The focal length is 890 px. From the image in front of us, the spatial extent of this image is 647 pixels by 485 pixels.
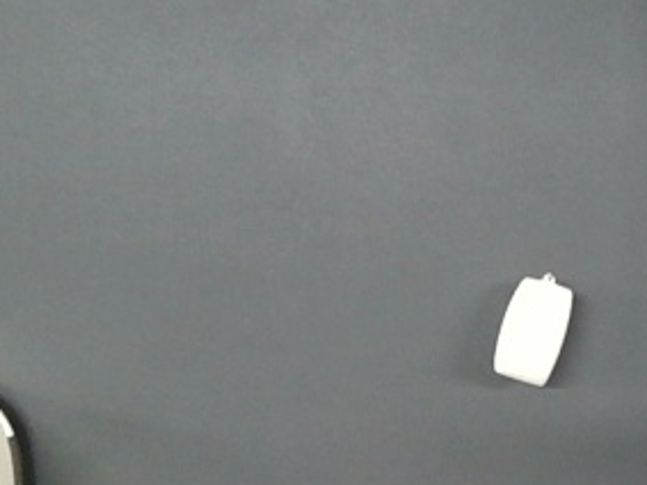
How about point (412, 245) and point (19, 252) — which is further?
point (19, 252)

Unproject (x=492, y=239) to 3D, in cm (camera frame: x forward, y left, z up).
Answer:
(56.1, -10.8, 0.2)

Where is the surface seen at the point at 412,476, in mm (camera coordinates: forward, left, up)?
(578, -59, -156)

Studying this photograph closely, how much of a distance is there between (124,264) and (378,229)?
0.559 feet

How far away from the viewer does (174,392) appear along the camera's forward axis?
0.610 metres

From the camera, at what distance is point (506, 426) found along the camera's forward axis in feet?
1.848

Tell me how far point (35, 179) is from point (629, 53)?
0.391 metres

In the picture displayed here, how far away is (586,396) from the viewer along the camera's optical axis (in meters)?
0.551

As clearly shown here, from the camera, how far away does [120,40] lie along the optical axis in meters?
0.606

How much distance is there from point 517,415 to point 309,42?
0.892 feet

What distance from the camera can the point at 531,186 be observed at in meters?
0.554

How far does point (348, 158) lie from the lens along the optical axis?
1.897ft

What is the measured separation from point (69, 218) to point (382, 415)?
0.797 ft

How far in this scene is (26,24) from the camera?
0.619 meters

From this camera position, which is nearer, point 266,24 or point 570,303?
point 570,303

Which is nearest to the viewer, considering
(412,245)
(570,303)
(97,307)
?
(570,303)

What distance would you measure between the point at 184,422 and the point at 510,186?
0.882 feet

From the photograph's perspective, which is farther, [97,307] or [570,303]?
[97,307]

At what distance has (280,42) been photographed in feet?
1.915

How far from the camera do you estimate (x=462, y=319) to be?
56.7 centimetres

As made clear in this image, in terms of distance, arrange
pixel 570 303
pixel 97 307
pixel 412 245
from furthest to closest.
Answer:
1. pixel 97 307
2. pixel 412 245
3. pixel 570 303

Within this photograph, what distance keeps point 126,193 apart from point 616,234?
0.318m

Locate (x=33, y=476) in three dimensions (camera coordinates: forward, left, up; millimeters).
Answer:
(634, 198, -163)
